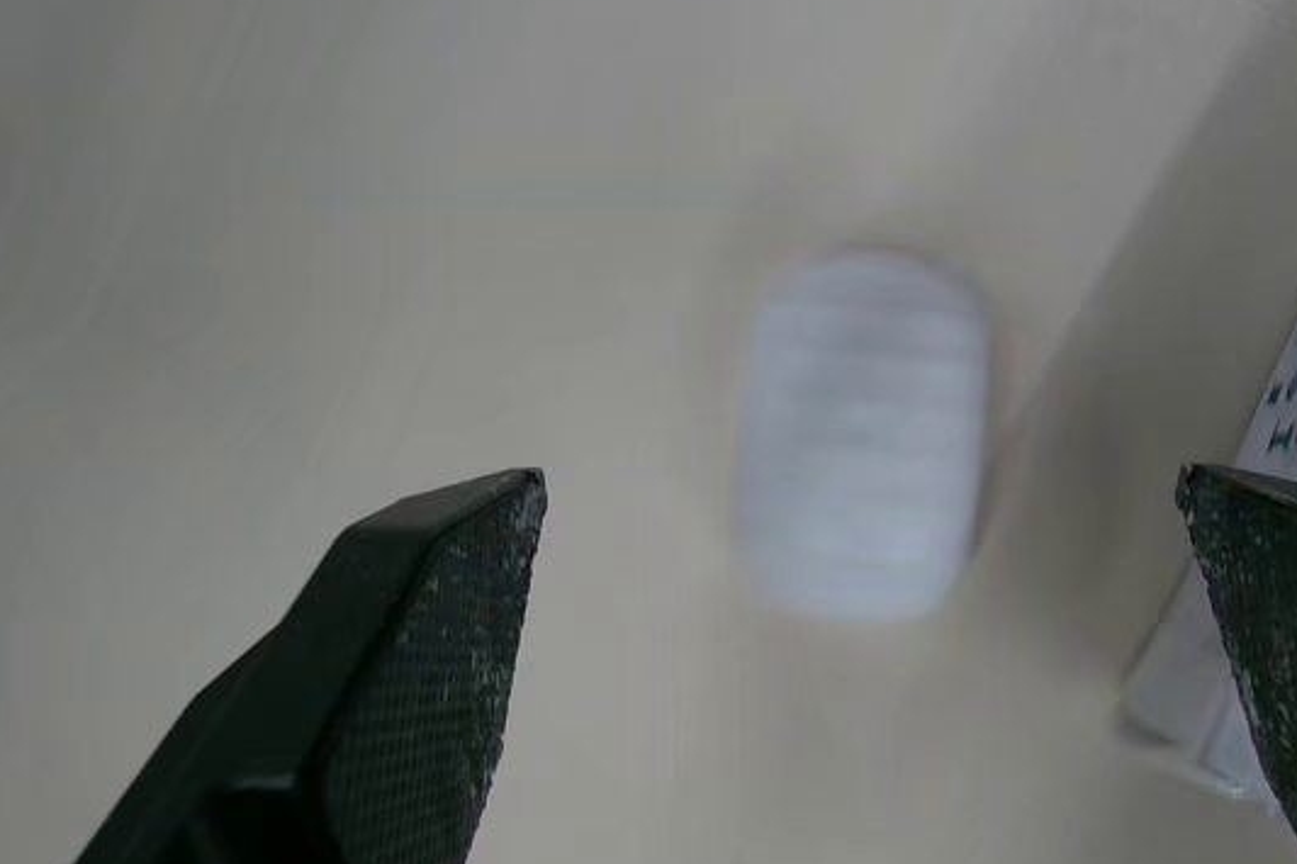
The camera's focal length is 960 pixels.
Where along the depth axis is the white soap bar, counting from the camera (millimetres)? Roughly is fine. approx. 153 mm
I need the width of the white soap bar. (Unit: millimetres) Roughly is fine. approx. 40 mm
I'm curious how long the white soap bar is. (Unit: millimetres) Roughly is fine. approx. 61 mm
